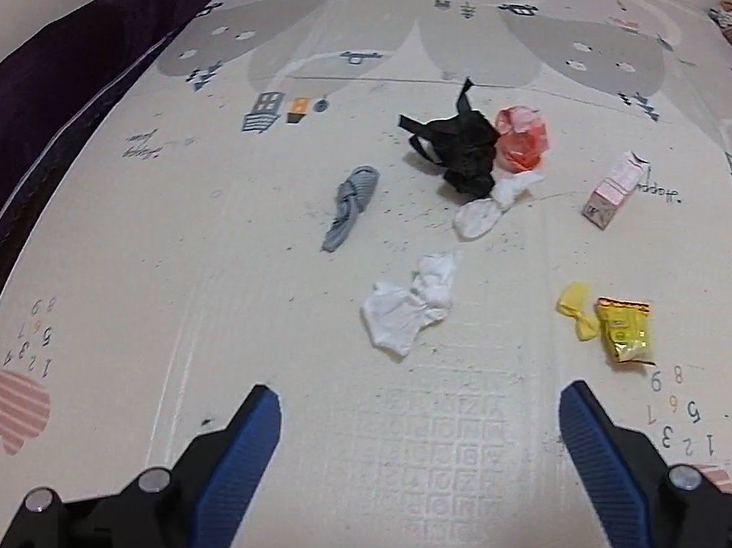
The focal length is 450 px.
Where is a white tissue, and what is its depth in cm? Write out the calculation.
Pixel: (394, 313)
Opposite edges: (371, 339), (456, 256)
Apparent span = √((456 − 371)² + (339 − 256)²) = 119 px
True span ≈ 12.5 cm
Depth = focal length × true span / apparent span = 450 × 12.5 / 119 = 47.3 cm
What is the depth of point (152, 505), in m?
0.067
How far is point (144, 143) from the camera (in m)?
0.597
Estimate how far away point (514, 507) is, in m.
0.362
